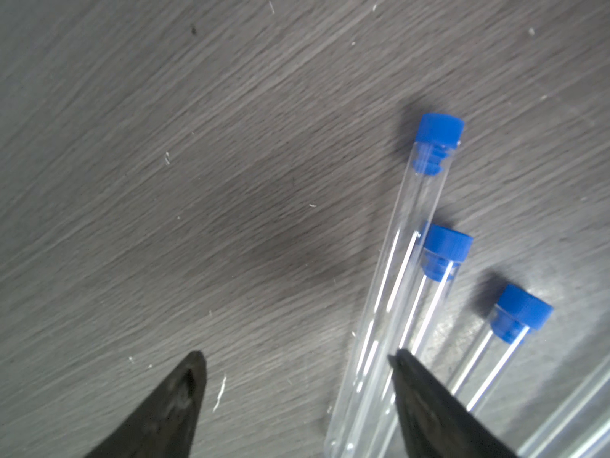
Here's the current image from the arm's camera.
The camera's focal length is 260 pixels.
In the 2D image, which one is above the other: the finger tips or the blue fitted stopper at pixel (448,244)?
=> the blue fitted stopper at pixel (448,244)
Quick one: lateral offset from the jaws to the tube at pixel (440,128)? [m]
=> right by 0.057
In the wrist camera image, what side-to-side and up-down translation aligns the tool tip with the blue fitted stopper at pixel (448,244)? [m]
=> right by 0.063, up by 0.035
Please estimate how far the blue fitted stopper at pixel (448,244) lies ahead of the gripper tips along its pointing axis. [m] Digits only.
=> 0.025
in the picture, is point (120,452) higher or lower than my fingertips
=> lower
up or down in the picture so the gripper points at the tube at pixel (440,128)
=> up
